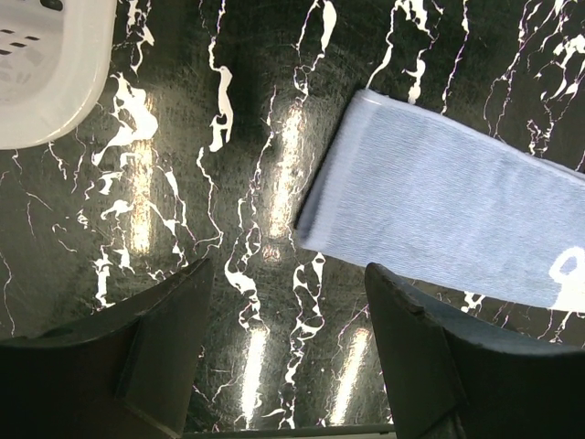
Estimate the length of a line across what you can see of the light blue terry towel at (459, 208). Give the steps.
True span ≈ 12.6 cm
Endpoints: (436, 283), (483, 135)
Span in the image = √((483 − 436)² + (283 − 135)²) = 155 px
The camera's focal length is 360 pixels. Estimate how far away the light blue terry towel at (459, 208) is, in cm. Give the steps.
Depth = focal length × true span / span in the image = 360 × 12.6 / 155 = 29.3 cm
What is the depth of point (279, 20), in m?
0.210
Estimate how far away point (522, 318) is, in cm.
35.9
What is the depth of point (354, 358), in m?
0.338
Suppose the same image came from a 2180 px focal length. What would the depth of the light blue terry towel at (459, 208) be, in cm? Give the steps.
Depth = focal length × true span / span in the image = 2180 × 12.6 / 155 = 177.2 cm
